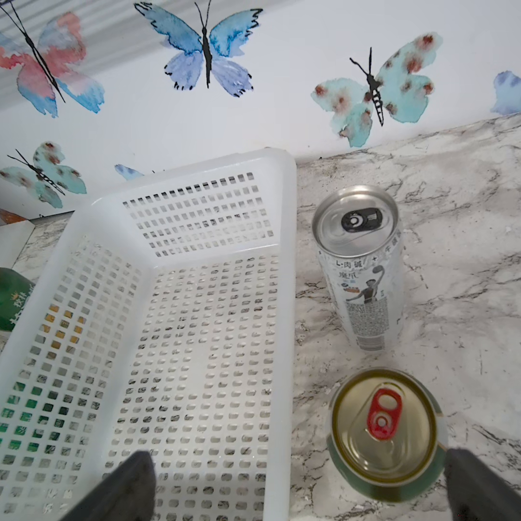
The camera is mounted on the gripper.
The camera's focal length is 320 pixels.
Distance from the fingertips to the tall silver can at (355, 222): 14.2 cm.
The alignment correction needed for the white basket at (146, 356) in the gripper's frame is 16.6 cm to the left and 14.0 cm down.
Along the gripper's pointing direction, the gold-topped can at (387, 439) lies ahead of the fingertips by 5.2 cm.
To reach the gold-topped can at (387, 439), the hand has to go right.
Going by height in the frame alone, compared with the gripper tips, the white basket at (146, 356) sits higher.
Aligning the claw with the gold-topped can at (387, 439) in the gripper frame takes 4.7 cm to the right and 4.9 cm down.
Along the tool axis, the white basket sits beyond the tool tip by 23.0 cm.
